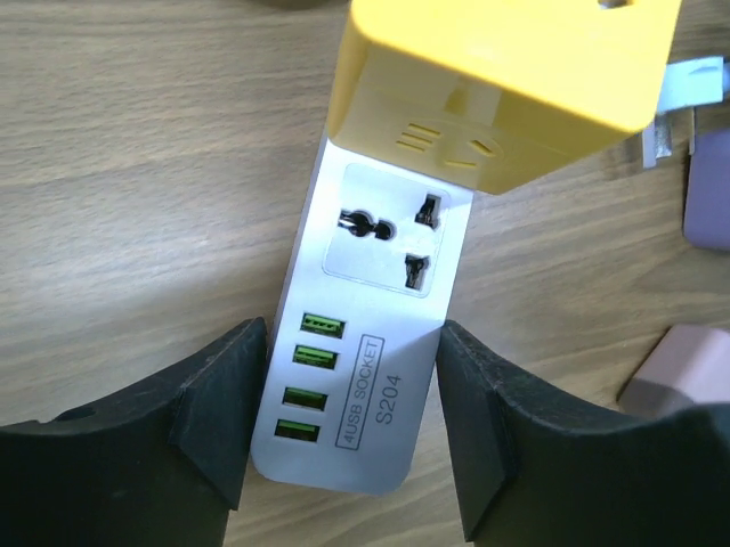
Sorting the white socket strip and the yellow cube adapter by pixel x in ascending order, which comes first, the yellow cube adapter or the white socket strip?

The white socket strip.

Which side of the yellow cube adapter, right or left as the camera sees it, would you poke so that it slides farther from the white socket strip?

Left.

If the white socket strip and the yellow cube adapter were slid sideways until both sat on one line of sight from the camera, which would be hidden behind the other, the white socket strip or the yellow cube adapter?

The white socket strip.

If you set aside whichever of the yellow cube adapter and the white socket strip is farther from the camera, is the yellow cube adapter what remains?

Yes.

